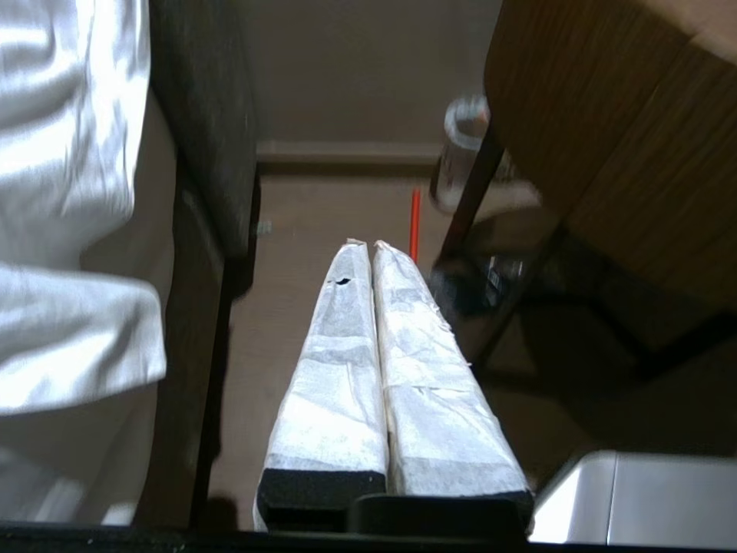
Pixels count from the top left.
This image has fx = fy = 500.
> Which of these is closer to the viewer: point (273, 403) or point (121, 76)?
Looking at point (273, 403) and point (121, 76), the camera sits closer to point (121, 76).
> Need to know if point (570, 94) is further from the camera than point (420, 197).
nope
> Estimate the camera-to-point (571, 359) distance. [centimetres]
From the viewpoint of this photo, point (571, 359) is 81.3 centimetres away.
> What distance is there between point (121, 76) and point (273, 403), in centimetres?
The Euclidean distance from point (121, 76) to point (273, 403) measures 54.4 centimetres.
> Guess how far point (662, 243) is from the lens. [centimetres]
The camera sees point (662, 243) at a depth of 33.8 centimetres.
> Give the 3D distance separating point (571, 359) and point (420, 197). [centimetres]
Point (420, 197) lies at a distance from point (571, 359) of about 39.8 centimetres.
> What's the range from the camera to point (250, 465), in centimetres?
The z-distance from the camera to point (250, 465) is 69.4 centimetres.
